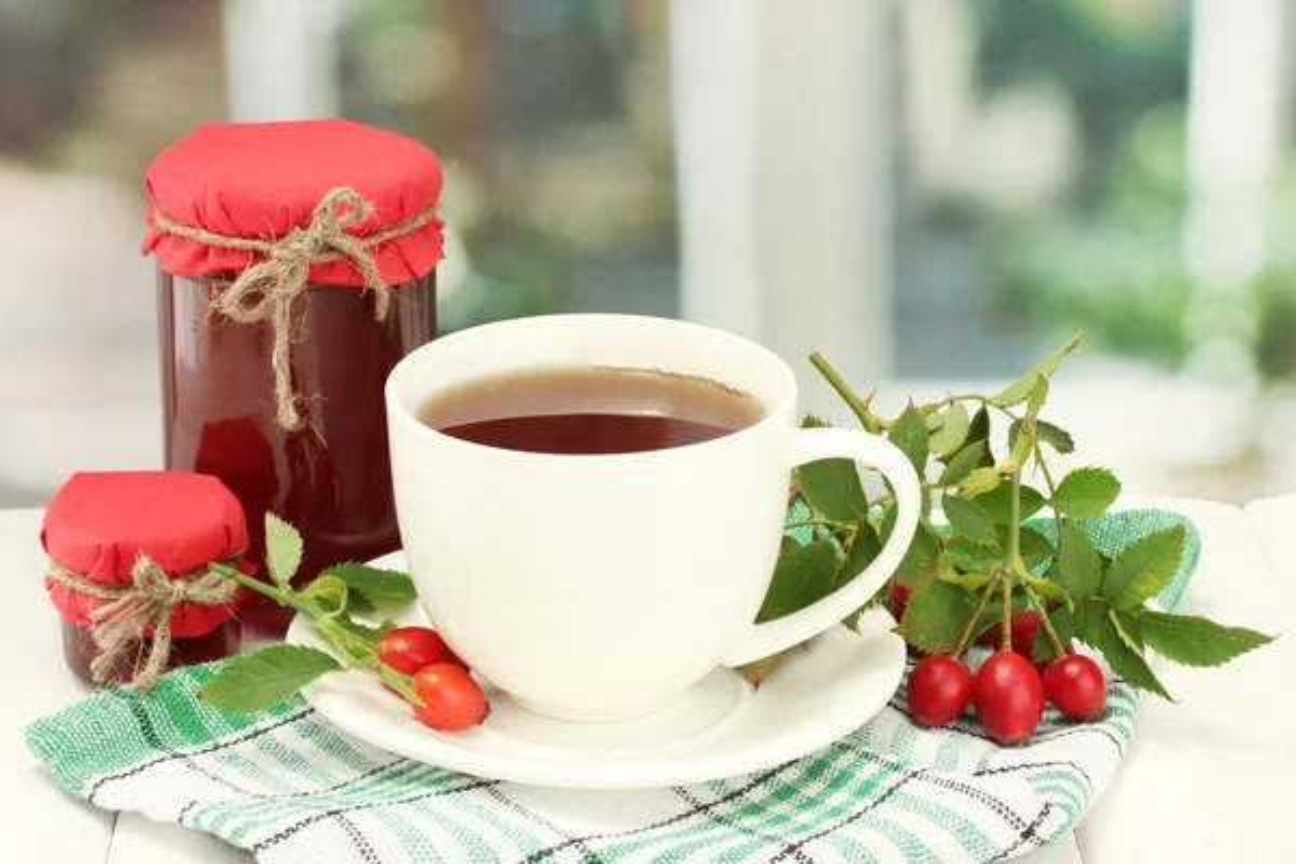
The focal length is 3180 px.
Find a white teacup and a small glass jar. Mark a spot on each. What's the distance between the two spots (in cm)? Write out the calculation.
White teacup: at (612, 523), depth ≈ 73.9 cm
Small glass jar: at (143, 571), depth ≈ 79.8 cm
Offset in the image plane ≈ 11.9 cm
Depth offset = 79.8 - 73.9 = 5.9 cm
Straight-line distance = √(offset in the image plane² + depth offset²) = √(11.9² + 5.9²) = 13.3 cm
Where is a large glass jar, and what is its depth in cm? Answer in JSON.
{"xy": [292, 318], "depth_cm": 83.9}
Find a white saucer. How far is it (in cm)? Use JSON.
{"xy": [638, 744], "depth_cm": 77.5}
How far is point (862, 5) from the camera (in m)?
1.011
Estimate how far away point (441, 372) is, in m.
0.798
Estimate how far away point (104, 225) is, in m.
1.034
